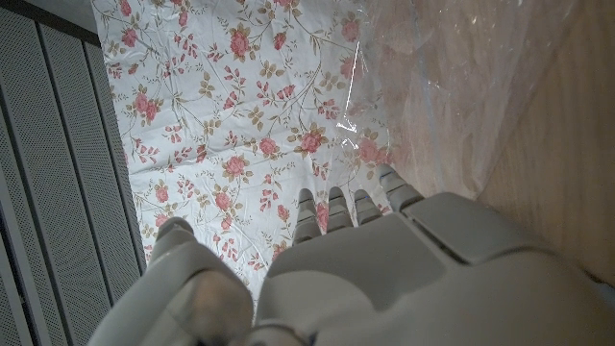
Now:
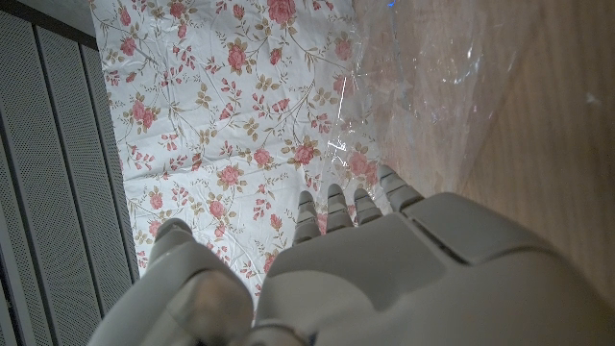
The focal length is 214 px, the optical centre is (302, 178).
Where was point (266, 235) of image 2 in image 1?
[274, 227]
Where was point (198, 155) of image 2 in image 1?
[203, 146]
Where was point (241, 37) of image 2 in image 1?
[244, 22]
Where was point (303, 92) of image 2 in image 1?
[308, 78]
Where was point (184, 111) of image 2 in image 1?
[188, 101]
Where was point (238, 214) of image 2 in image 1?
[245, 206]
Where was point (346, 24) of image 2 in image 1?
[353, 3]
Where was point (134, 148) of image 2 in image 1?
[138, 141]
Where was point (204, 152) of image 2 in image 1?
[208, 143]
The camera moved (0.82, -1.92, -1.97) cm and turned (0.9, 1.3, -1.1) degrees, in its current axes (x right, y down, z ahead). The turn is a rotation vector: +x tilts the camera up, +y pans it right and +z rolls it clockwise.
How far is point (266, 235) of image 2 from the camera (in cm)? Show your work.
In image 1: (274, 227)
Lens distortion: small
With the camera's turn undone = (274, 227) rotated by (-0.9, -1.3, 1.1) degrees = (268, 230)
Shift in y = 230 - 235 = -5 px, too small to triangulate
Depth by eye: about 64.9 cm
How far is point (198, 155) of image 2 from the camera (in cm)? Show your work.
In image 1: (203, 146)
Lens distortion: small
With the camera's turn undone = (203, 146) rotated by (-0.9, -1.3, 1.1) degrees = (198, 147)
Shift in y = 147 - 155 = -8 px, too small to triangulate
Depth by eye: about 69.4 cm
